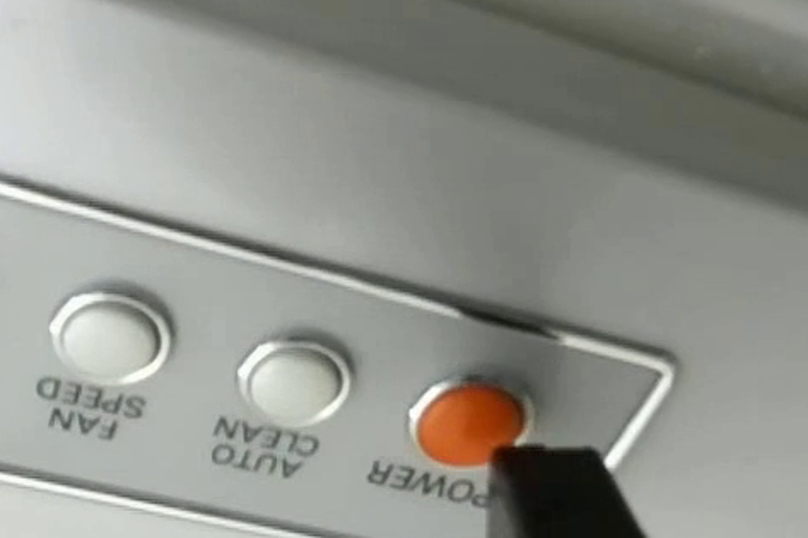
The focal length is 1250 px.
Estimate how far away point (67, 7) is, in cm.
13.6
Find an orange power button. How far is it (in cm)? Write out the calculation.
Pixel: (470, 424)
Edge pixels: (409, 424), (528, 424)
Size in the image = 528 − 409 = 119 px
Real size ≈ 1.7 cm
Depth = focal length × real size ÷ size in the image = 1250 × 1.7 ÷ 119 = 17.9 cm
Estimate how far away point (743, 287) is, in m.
0.17
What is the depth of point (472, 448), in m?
0.18
